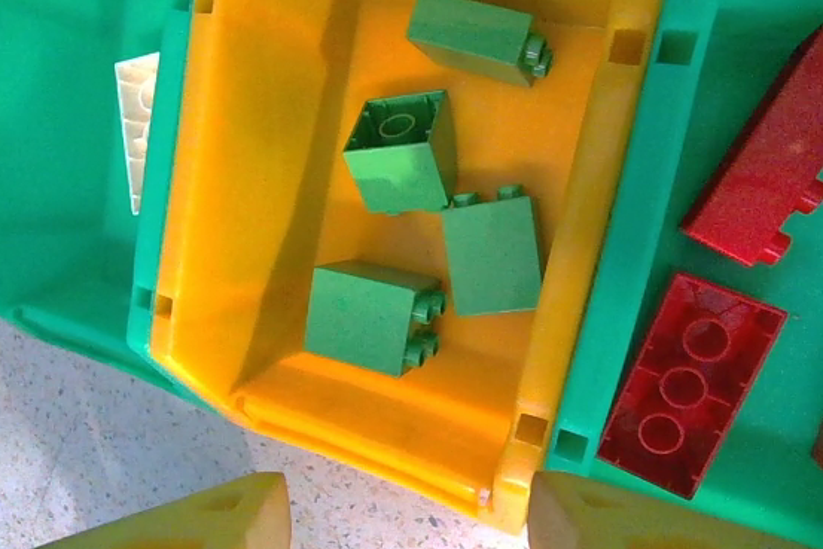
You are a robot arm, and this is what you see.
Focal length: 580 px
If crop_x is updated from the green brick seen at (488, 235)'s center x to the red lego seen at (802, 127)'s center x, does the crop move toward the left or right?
right
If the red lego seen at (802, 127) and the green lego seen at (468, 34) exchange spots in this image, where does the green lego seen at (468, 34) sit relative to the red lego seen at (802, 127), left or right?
right
